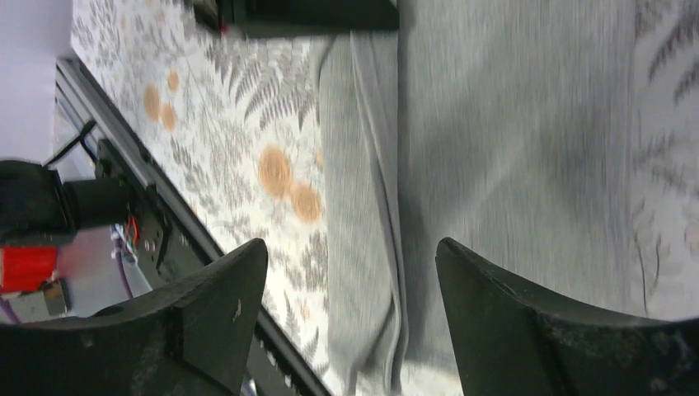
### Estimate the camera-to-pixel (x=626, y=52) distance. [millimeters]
Depth: 146 mm.

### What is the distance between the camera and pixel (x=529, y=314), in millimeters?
Maybe 71 mm.

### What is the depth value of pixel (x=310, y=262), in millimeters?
Looks like 278 mm.

